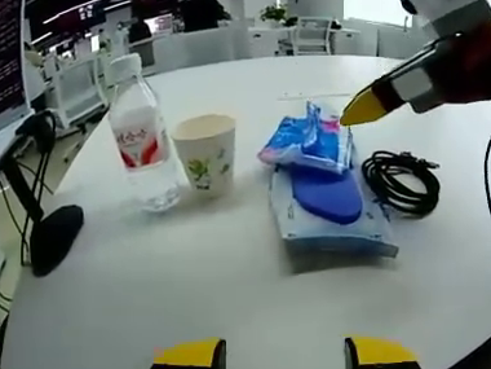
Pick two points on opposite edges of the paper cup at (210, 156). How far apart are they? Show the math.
Actual span ≈ 5.8 cm
Opposite edges: (178, 156), (233, 156)
Span in pixels = 233 - 178 = 55 px
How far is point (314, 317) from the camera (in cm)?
20.2
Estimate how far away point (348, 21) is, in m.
3.582
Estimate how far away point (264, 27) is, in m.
2.972
